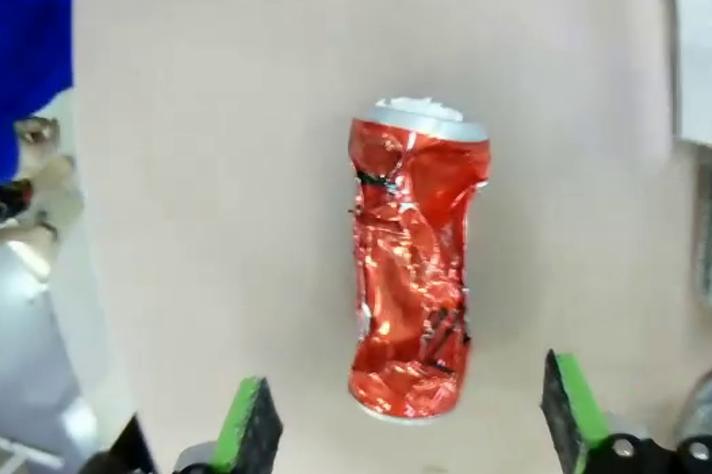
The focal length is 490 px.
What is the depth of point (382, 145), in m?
0.169
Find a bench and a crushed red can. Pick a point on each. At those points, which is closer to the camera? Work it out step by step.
Bench: at (190, 257), depth ~ 24.0 cm
Crushed red can: at (417, 272), depth ~ 18.3 cm
Compare the depths: 18.3 < 24.0
Closer to the camera: crushed red can
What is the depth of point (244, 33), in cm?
20.5
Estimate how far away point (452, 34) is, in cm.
19.5
